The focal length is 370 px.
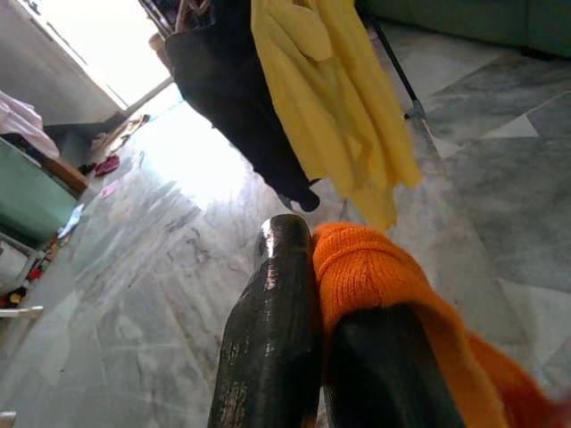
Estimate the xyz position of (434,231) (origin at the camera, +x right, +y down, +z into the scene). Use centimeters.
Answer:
(38.1, 4.5, 94.4)

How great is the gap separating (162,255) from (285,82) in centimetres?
113.5

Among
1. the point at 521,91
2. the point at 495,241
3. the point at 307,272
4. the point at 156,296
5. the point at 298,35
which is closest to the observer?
the point at 307,272

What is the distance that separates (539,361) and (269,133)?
2.151ft

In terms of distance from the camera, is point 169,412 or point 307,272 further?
point 169,412

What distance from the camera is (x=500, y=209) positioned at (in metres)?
0.895

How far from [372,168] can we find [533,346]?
467 mm

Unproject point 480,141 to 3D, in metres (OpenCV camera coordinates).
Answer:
(0.556, -0.210, 1.043)

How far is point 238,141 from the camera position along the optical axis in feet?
1.883

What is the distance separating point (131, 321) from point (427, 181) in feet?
3.649

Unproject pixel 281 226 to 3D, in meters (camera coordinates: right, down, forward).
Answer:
(-0.001, 0.003, 0.077)

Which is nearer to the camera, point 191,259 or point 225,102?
point 225,102

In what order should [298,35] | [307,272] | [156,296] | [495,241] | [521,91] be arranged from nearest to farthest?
[307,272] < [298,35] < [495,241] < [521,91] < [156,296]

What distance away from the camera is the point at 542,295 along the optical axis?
0.751 metres

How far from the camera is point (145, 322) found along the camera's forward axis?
4.153 feet

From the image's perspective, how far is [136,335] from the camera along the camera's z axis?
124.6 cm

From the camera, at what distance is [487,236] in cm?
87.3

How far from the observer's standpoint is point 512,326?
74.1cm

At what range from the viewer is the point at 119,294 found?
1447 mm

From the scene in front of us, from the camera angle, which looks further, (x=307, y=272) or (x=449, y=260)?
(x=449, y=260)

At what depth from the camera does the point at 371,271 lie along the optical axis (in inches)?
2.44

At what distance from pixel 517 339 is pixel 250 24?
758 millimetres

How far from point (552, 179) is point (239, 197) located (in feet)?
3.337
